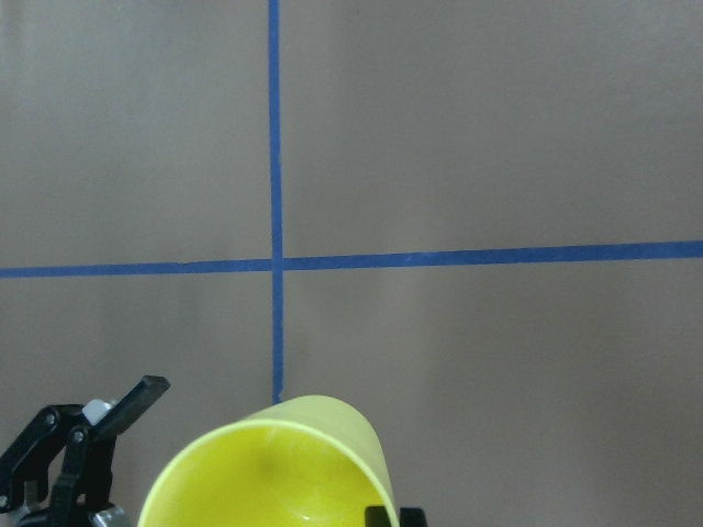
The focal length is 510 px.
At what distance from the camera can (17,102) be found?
0.56 metres

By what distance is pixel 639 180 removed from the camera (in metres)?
0.34

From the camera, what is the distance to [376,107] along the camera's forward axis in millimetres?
408

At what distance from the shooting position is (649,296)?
1.088 feet

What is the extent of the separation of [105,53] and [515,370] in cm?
49.2

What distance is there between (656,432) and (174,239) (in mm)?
410

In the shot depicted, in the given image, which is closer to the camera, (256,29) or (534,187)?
(534,187)

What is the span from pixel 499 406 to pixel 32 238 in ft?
1.59

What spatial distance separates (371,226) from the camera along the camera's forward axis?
403 millimetres

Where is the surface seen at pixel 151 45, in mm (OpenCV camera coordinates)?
(-196, -211, 494)

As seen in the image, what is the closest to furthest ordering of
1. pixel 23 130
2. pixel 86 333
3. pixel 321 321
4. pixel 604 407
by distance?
pixel 604 407
pixel 321 321
pixel 86 333
pixel 23 130

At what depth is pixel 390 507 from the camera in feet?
0.50

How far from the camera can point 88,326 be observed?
0.49 meters

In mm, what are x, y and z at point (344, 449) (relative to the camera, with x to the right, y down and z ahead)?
(-3, 64, 174)

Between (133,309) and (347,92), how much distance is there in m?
0.28

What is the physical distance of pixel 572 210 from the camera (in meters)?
0.35

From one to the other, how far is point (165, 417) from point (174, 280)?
124 millimetres

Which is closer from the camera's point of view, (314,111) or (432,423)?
(432,423)

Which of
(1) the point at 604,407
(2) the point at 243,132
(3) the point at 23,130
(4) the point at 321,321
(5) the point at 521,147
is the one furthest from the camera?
(3) the point at 23,130

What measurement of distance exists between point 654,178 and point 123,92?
1.550ft

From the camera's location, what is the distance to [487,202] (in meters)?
0.37

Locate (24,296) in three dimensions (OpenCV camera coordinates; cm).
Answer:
(-33.9, 3.7, 52.4)

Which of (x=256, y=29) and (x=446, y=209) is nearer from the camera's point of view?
(x=446, y=209)
